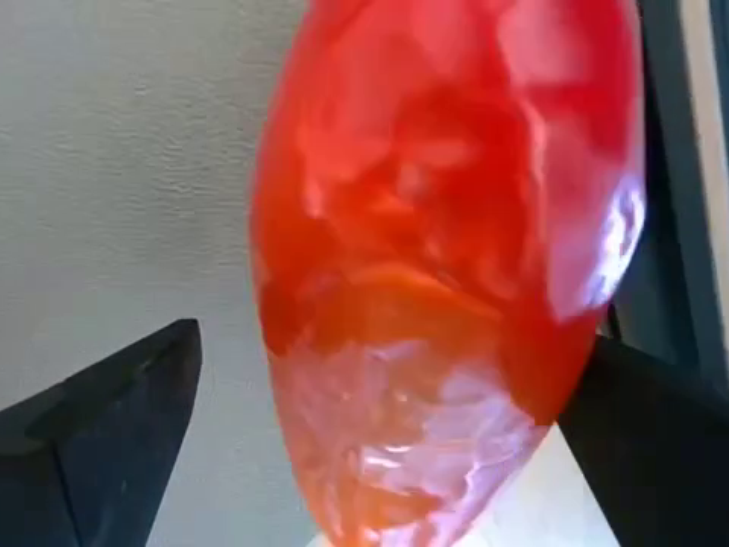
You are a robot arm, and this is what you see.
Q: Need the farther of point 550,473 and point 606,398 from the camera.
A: point 550,473
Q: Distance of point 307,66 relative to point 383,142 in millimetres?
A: 17
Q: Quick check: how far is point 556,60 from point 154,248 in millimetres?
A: 94
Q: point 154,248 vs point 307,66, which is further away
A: point 154,248
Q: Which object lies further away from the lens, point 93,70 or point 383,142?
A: point 93,70
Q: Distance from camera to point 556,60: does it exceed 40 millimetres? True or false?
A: true
